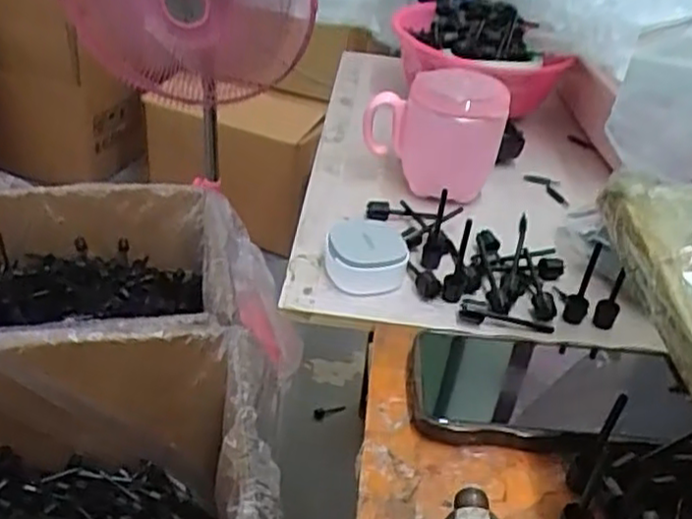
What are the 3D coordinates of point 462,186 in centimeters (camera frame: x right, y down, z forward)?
(11.1, -7.0, 68.1)

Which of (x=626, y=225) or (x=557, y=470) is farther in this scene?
(x=557, y=470)

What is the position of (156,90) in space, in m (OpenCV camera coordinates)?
(-0.283, -0.252, 1.079)

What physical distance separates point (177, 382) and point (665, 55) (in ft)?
2.191

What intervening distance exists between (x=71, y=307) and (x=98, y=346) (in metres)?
0.225

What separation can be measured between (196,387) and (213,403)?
3.5 cm

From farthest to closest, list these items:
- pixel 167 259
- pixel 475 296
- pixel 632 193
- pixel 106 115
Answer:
pixel 106 115 > pixel 167 259 > pixel 475 296 > pixel 632 193

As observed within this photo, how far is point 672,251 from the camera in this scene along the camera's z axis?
0.981 ft

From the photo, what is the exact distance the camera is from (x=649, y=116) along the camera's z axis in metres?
0.367

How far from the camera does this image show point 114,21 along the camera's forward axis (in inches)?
41.03

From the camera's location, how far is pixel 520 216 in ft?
1.907

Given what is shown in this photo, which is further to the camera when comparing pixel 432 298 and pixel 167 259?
pixel 167 259

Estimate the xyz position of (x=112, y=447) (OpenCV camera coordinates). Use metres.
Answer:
(-0.286, 0.231, 0.885)

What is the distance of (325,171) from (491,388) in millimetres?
231

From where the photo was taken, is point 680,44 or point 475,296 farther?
point 475,296

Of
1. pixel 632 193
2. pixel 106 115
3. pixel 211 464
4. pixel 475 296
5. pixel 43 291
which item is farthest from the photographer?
pixel 106 115

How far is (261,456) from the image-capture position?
0.691 meters

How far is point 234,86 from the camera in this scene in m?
1.421

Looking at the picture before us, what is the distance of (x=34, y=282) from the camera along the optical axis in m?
1.040

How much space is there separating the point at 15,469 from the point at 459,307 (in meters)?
0.645

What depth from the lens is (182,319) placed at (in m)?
0.841

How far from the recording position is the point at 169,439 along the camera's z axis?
0.889 meters

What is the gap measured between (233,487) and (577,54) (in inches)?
19.91
